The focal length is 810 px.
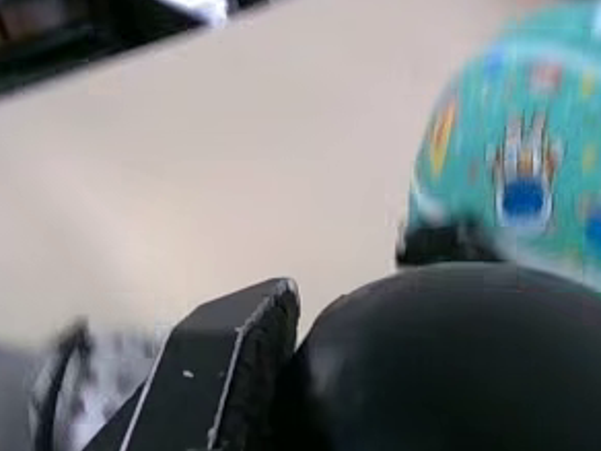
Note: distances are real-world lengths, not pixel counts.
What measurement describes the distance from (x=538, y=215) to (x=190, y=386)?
0.627 ft

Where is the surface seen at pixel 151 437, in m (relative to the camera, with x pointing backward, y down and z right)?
(-0.066, 0.017, -0.012)

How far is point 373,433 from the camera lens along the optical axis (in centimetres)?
7.2

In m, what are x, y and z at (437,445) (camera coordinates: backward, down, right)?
(-0.069, 0.019, 0.012)

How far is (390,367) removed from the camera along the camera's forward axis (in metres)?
0.076

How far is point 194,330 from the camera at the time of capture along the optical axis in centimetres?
7.9

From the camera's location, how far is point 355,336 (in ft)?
0.266

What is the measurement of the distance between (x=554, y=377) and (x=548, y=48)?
20.2 centimetres

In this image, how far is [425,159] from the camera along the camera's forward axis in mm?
291

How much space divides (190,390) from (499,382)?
2.8 centimetres

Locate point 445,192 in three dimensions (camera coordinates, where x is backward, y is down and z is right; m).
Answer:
(-0.272, -0.011, 0.050)

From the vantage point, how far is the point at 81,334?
0.301 m

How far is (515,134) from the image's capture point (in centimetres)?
25.2

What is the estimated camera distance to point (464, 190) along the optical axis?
0.265m

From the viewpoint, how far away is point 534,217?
243mm
